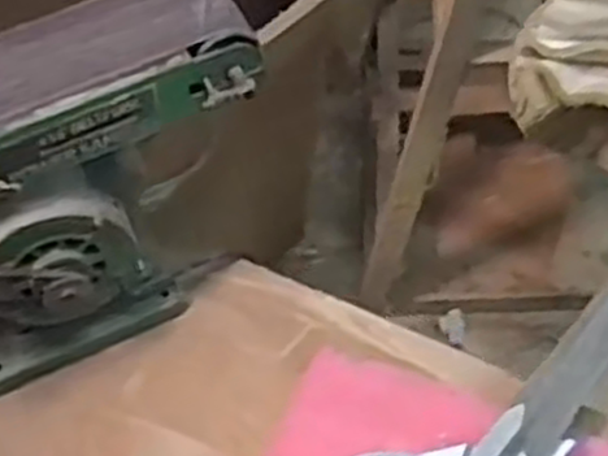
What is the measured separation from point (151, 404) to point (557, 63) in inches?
21.86

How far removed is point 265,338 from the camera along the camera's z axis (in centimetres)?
94.7

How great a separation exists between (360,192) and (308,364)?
1.146 metres

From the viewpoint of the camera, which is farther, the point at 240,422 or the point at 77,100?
the point at 240,422

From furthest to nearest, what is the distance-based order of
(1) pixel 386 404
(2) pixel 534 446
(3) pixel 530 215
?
(3) pixel 530 215
(1) pixel 386 404
(2) pixel 534 446

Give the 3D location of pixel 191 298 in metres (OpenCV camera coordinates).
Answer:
(-0.112, 0.072, 1.000)

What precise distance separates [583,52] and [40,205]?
57.8 cm

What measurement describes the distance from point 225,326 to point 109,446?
157 millimetres

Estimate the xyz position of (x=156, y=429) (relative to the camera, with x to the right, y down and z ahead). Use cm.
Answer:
(-13.4, 18.6, 90.5)

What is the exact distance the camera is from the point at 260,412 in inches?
35.17

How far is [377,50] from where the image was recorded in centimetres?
204.3

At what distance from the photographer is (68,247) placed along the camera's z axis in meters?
0.874

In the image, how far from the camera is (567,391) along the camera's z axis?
81.8cm

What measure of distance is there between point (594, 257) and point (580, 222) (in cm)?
11.1

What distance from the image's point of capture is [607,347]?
0.858 metres

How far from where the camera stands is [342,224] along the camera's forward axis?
78.34 inches

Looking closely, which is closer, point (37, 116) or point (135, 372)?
point (37, 116)

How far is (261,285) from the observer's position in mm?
990

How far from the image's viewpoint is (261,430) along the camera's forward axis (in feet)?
2.890

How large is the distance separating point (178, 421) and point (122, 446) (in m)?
0.053

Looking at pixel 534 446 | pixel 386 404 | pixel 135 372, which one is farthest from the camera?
pixel 135 372

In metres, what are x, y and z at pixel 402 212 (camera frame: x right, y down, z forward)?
(0.157, -0.024, 1.532)
